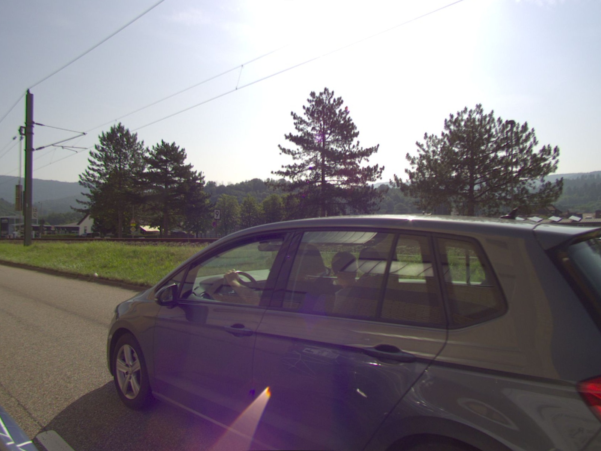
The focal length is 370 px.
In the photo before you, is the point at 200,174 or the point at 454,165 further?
the point at 200,174

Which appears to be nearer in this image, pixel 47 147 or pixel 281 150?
pixel 47 147

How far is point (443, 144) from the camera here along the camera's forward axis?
82.0 feet

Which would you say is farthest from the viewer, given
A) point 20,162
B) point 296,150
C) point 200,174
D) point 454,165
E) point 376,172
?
point 200,174

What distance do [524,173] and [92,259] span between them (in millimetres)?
22783

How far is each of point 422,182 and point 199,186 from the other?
98.0 feet

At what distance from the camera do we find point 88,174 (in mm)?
50998

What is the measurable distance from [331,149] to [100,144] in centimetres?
3839

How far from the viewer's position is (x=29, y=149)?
2298cm

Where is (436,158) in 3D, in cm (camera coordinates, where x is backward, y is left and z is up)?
(-2188, -787, 375)

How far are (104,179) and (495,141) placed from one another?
4777cm

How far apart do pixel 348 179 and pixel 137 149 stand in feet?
114

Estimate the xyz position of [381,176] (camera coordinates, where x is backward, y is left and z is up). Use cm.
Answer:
(-2895, -619, 370)

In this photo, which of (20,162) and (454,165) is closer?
(454,165)

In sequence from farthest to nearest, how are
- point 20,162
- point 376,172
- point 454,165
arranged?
point 376,172, point 20,162, point 454,165

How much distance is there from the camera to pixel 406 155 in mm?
23165

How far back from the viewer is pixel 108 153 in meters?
53.0

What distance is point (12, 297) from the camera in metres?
8.51

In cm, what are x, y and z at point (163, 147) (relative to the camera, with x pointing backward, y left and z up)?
(-4530, 1672, 925)

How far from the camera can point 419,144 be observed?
2346cm

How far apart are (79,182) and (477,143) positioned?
48897 millimetres

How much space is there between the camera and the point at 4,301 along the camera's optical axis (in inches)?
317

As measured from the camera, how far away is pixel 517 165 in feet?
73.8
